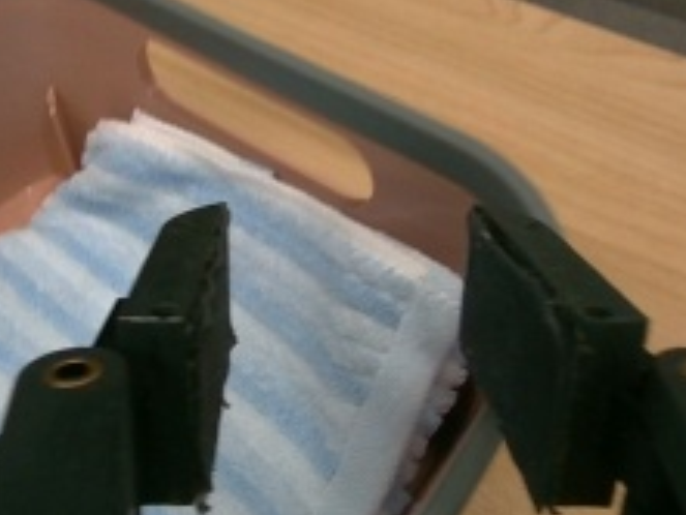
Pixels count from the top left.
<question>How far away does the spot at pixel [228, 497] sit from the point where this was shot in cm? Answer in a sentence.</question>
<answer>The depth at the spot at pixel [228, 497] is 15.4 cm.</answer>
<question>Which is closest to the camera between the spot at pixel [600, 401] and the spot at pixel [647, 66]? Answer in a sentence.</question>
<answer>The nearer to the camera, of the spot at pixel [600, 401] and the spot at pixel [647, 66], is the spot at pixel [600, 401].</answer>
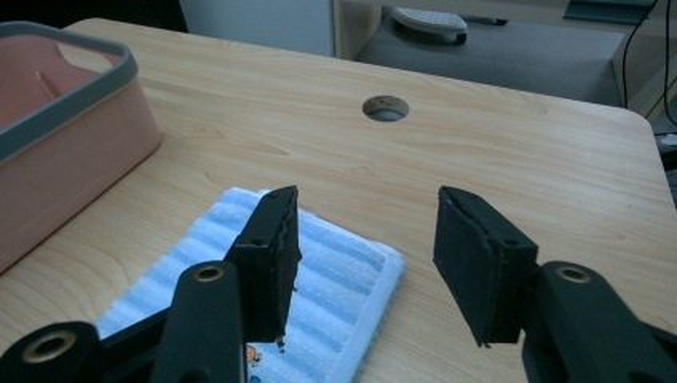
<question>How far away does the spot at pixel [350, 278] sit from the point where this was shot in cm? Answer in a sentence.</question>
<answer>The depth at the spot at pixel [350, 278] is 21.4 cm.</answer>
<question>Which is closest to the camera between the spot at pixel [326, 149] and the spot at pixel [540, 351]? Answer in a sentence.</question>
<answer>The nearer to the camera, of the spot at pixel [326, 149] and the spot at pixel [540, 351], is the spot at pixel [540, 351].</answer>
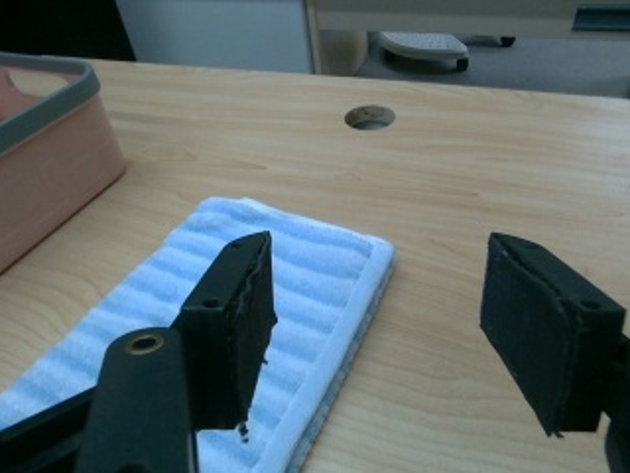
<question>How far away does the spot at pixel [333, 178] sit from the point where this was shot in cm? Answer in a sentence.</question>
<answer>The depth at the spot at pixel [333, 178] is 34.9 cm.</answer>
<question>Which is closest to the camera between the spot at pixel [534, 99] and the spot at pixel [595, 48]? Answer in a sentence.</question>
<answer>The nearer to the camera, of the spot at pixel [534, 99] and the spot at pixel [595, 48], is the spot at pixel [534, 99].</answer>
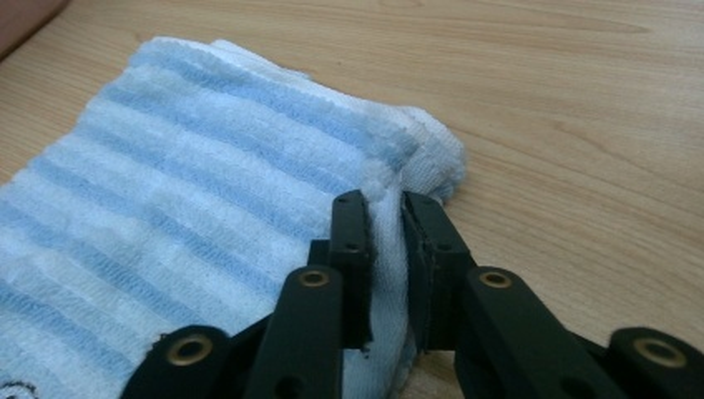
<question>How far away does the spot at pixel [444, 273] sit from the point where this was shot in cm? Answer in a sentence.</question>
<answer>The depth at the spot at pixel [444, 273] is 7.0 cm.</answer>
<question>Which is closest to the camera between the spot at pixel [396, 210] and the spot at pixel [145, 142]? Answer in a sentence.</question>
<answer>The nearer to the camera, of the spot at pixel [396, 210] and the spot at pixel [145, 142], is the spot at pixel [396, 210].</answer>
